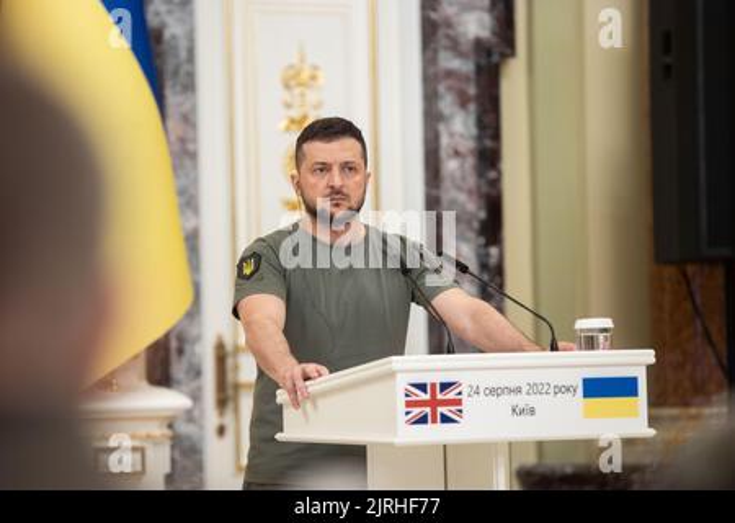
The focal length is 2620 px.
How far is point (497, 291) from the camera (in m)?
5.863
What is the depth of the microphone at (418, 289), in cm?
619.1
